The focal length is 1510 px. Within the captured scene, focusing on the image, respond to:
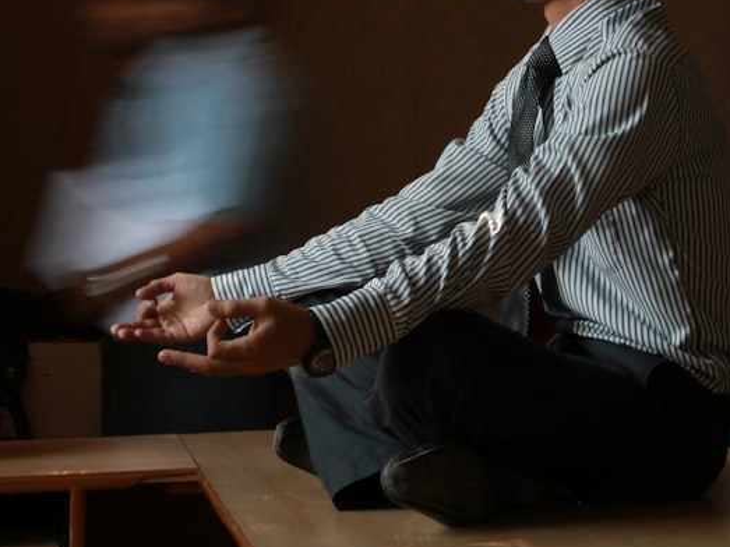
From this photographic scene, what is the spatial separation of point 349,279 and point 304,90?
3.01 m

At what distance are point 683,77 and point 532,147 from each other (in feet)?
1.04

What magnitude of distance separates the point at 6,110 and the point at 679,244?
3.64 m

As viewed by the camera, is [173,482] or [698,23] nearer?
[173,482]

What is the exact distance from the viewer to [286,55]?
5.15 m

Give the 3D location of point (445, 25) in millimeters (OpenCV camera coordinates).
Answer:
(283, -871, 5278)

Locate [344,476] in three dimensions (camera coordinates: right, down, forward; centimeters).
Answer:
(-3, 26, 198)

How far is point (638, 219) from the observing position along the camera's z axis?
194 cm

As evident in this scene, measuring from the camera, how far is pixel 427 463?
5.79 feet

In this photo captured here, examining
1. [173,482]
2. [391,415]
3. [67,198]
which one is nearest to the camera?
[391,415]

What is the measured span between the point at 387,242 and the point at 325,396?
35cm

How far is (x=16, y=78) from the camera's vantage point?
5165mm

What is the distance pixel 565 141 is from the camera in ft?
6.06

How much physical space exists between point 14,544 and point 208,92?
3.45ft

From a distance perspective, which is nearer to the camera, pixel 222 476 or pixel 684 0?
pixel 222 476

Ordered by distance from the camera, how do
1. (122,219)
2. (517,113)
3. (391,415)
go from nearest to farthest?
(391,415), (517,113), (122,219)

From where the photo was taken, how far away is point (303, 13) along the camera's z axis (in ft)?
17.2

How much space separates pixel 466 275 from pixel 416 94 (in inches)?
141

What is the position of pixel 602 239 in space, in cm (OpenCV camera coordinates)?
(31, -4, 199)

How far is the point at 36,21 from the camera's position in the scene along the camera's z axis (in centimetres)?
516

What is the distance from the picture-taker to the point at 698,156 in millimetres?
1965

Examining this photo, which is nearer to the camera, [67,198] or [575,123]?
[575,123]

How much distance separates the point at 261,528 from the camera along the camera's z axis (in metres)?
1.87
